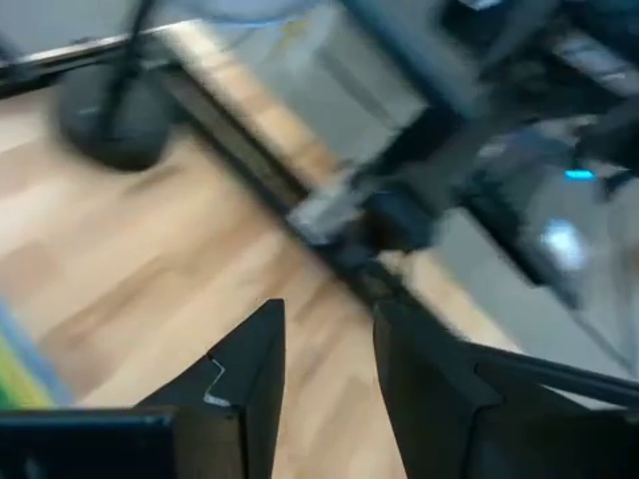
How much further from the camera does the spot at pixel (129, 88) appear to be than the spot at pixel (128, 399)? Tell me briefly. About 13.8 centimetres further away.
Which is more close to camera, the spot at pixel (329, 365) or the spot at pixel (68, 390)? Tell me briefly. The spot at pixel (68, 390), I think.
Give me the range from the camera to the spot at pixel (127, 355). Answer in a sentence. I'd estimate 35.6 centimetres.
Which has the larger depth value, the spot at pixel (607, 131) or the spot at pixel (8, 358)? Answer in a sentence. The spot at pixel (8, 358) is further away.
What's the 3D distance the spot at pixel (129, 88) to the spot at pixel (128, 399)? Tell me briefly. 33.8 centimetres
